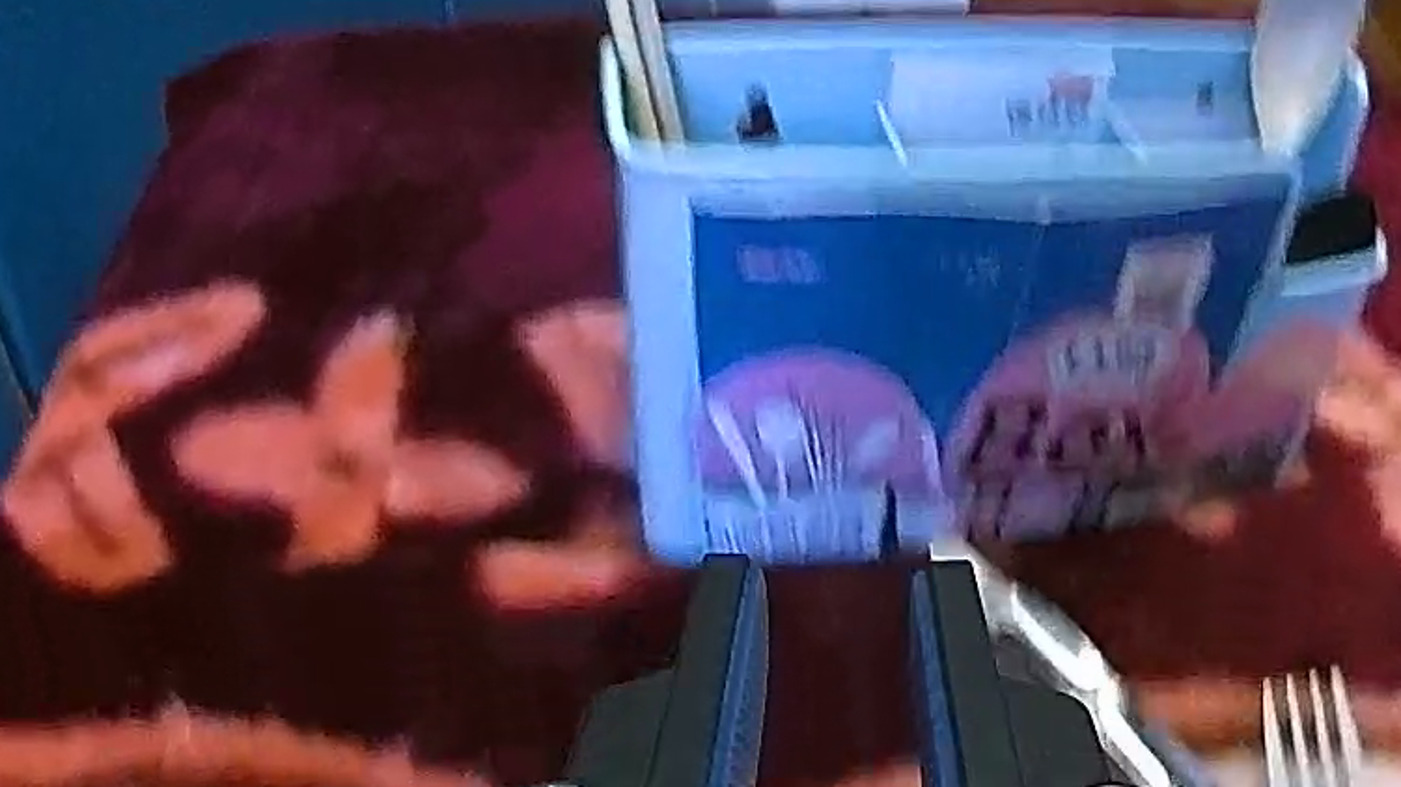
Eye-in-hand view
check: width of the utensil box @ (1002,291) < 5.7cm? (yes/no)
No
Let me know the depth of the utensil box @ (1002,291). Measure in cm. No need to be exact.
23cm
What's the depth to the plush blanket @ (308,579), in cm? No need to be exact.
26cm
